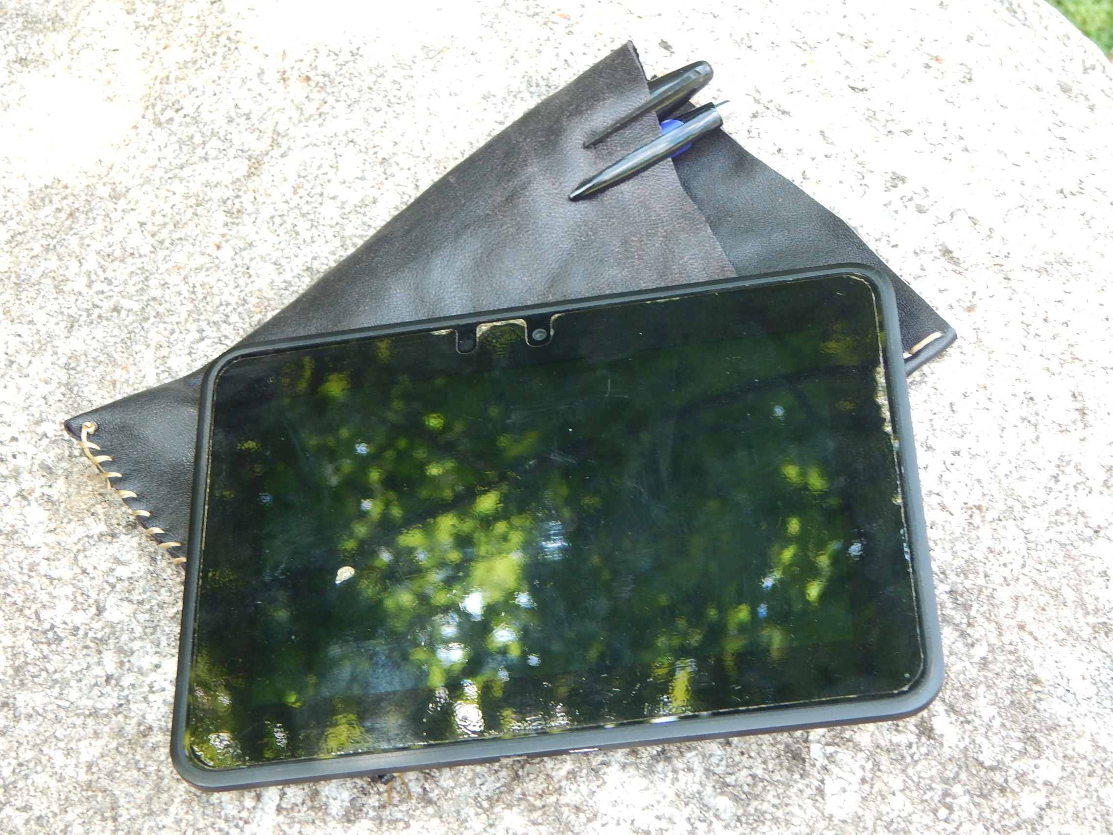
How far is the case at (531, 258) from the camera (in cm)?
61.7
